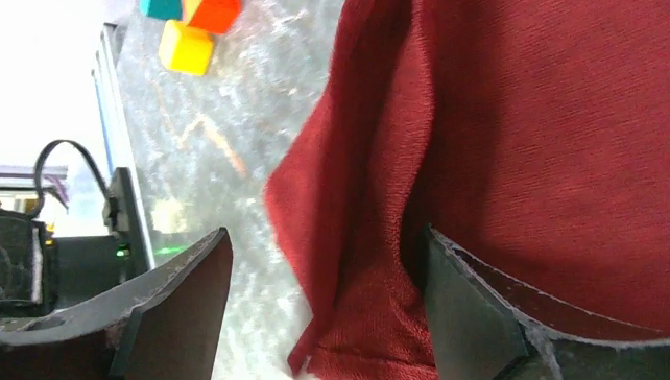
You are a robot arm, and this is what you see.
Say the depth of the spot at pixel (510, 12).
13.4cm
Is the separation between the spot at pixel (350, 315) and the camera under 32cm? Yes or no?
Yes
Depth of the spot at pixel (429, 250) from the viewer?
13.3cm
